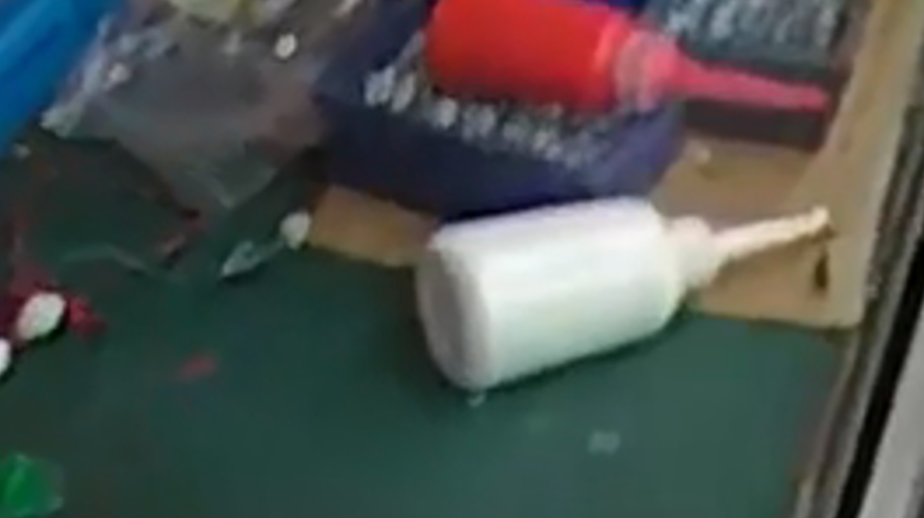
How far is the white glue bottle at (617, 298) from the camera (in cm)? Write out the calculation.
Opposite edges: (421, 334), (824, 207)
True size ≈ 17.1 cm
Size in pixels = √((824 − 421)² + (334 − 207)²) = 423 px
Focal length ≈ 2260 px
Depth = focal length × true size ÷ size in pixels = 2260 × 17.1 ÷ 423 = 91.4 cm
